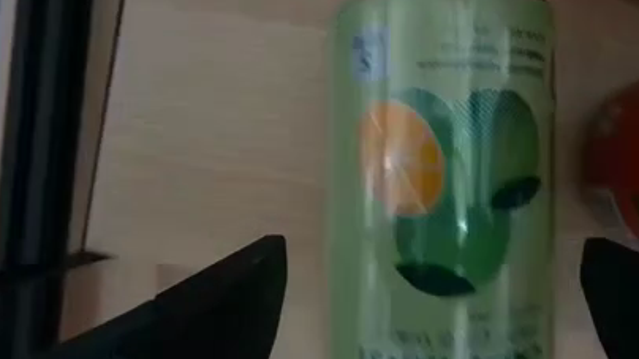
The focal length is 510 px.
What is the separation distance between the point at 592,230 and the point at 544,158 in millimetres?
72

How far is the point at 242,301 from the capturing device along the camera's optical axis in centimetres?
8.4

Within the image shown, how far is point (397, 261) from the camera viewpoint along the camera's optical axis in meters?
0.12

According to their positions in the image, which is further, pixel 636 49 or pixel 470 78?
pixel 636 49

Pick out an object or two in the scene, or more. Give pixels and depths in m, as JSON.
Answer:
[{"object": "green can", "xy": [442, 185], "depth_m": 0.117}]

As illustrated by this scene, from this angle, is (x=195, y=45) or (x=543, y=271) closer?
(x=543, y=271)

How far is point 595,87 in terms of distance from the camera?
17.4 centimetres

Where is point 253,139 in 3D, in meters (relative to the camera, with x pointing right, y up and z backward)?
(-0.023, 0.014, -0.190)

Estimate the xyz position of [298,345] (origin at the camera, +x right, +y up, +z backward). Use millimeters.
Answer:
(-9, -72, -227)

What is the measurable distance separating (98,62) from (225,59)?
69 millimetres

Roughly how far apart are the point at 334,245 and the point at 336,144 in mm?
26

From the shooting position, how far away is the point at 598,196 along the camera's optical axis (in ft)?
0.53

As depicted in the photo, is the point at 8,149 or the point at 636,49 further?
the point at 8,149

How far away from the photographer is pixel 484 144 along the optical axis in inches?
4.53

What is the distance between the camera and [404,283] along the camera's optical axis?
12.0cm

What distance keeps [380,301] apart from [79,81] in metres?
0.17

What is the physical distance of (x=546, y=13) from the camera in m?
0.12

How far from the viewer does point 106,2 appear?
0.23m
